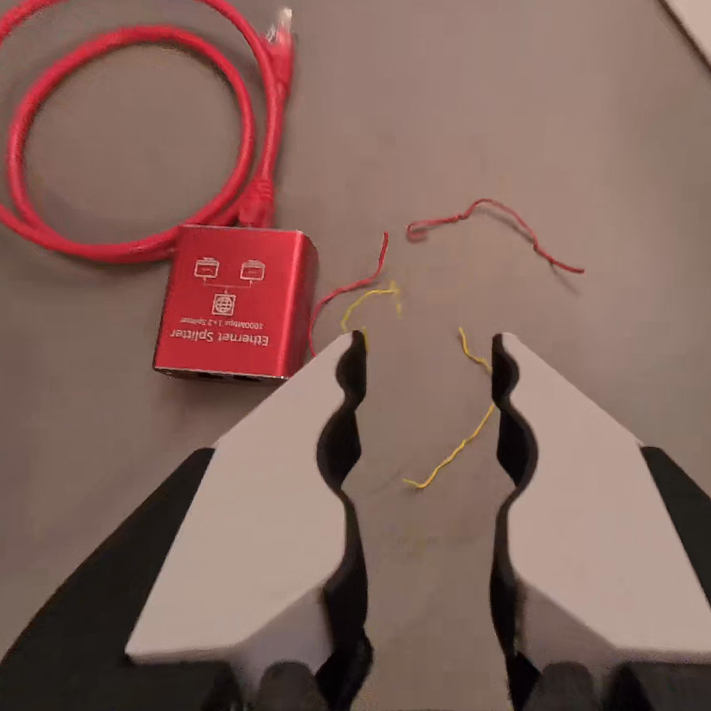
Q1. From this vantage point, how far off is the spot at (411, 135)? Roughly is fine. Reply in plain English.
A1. About 260 mm.

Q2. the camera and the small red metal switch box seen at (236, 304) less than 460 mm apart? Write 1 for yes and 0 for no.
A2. 1

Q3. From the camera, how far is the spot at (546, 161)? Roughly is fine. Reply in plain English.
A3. Approximately 243 mm.

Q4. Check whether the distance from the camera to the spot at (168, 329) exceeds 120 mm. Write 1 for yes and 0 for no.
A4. 1

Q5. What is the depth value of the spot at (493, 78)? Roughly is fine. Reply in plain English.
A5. Maybe 259 mm.

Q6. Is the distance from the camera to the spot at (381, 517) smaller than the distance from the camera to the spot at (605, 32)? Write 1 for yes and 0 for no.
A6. 1

